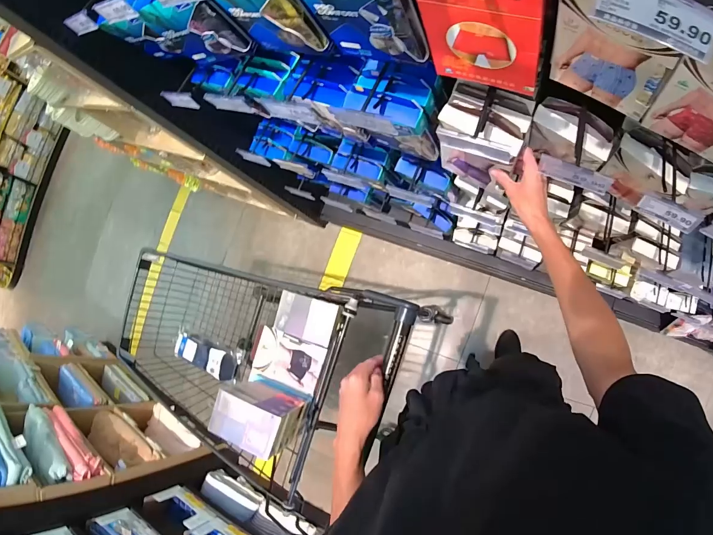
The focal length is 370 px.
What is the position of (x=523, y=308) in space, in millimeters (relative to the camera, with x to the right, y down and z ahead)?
(661, 167, 1366)

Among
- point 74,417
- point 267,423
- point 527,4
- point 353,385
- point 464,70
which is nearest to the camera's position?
point 527,4

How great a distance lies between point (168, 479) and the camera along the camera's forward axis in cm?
120.4

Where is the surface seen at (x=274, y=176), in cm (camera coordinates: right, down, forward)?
(-26.3, -29.1, 115.7)

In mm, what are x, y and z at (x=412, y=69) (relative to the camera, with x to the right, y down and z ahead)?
(93, -323, 546)

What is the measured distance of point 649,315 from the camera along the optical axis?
1.106 meters

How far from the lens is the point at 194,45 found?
1.705 feet

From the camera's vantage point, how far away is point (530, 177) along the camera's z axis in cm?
50.8

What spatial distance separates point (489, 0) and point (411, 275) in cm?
129.4

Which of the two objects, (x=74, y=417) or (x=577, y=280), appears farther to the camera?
(x=74, y=417)

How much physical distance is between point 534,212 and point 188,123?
99.3 cm

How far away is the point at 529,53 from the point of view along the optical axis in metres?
0.323

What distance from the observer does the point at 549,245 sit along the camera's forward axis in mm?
456

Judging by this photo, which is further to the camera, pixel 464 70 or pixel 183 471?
pixel 183 471

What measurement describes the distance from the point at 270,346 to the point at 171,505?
2.918ft

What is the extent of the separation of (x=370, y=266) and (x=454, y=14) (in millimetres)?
1300

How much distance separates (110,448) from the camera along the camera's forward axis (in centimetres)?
118.8

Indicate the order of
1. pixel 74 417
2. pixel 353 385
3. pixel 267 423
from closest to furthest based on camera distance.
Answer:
pixel 353 385 → pixel 267 423 → pixel 74 417

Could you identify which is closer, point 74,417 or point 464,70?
point 464,70

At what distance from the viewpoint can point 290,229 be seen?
5.627 feet

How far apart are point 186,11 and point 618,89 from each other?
1.981 ft

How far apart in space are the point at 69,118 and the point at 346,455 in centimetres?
149.5

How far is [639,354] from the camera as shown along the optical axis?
118.7 cm
